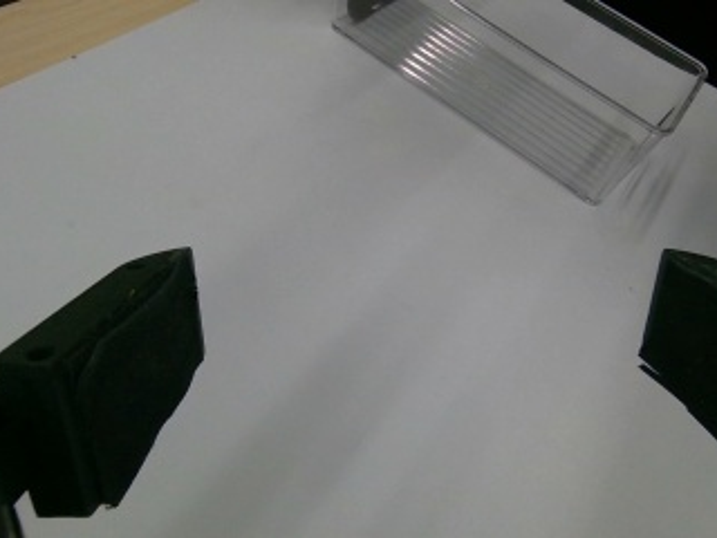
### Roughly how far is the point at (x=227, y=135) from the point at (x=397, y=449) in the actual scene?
It comes to 21.9 cm.

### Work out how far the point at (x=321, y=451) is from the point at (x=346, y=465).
It's about 1.3 cm.

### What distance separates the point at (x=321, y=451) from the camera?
23.0 cm, roughly.

